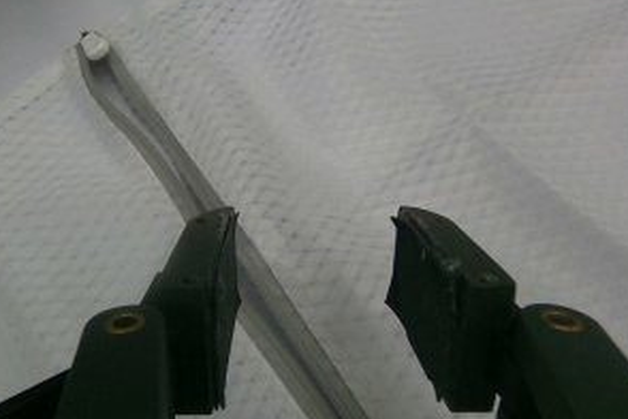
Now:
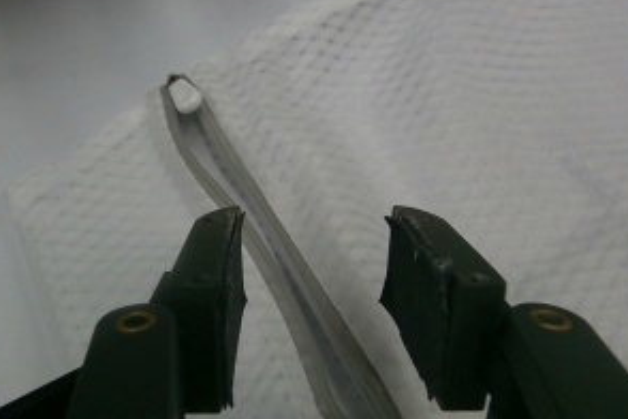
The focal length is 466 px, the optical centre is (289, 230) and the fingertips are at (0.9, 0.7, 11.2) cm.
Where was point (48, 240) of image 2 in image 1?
out of view
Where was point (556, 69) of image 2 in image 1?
[418, 7]
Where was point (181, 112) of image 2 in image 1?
[91, 60]
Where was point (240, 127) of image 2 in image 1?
[145, 70]
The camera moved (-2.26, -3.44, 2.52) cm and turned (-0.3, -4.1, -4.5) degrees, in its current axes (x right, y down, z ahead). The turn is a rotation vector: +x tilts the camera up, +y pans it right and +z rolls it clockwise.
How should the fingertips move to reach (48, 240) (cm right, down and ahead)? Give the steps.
In image 1: out of view, so can't triangulate
Depth by eye ≈ 17.9 cm
Right of the camera = (x - centre x) · depth / focal length = (48 - 289) · 17.9 / 466 = -9.3 cm
Down from the camera = (y - centre y) · depth / focal length = (240 - 230) · 17.9 / 466 = 0.4 cm
From the fingertips = (right, down, depth) - fingertips = (-9.3, 0.4, 17.9) - (0.9, 0.7, 11.2) = (-10.2, -0.3, 6.7) cm
Between the fingers? no
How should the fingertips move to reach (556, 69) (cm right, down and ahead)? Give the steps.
In image 1: (418, 7)
Lens distortion: small
Corrected for the turn = (418, 7) rotated by (0.3, 4.1, 4.5) degrees = (473, 11)
Disparity in x = 473 - 556 = -83 px
Pixels from centre = 473 - 289 = 184 px
Depth = (focal length · move right - pixels from centre · move ahead) / disparity = (466 · (-2.26) - 184 · 2.52) / (-83) = (-1053.16 - 463.68) / (-83) = -1516.84 / (-83) = 18.3 cm
Right of the camera = (x - centre x) · depth / focal length = (556 - 289) · 18.3 / 466 = 10.5 cm
Down from the camera = (y - centre y) · depth / focal length = (69 - 230) · 18.3 / 466 = -6.3 cm
From the fingertips = (right, down, depth) - fingertips = (10.5, -6.3, 18.3) - (0.9, 0.7, 11.2) = (9.6, -7.0, 7.1) cm
Between the fingers? no
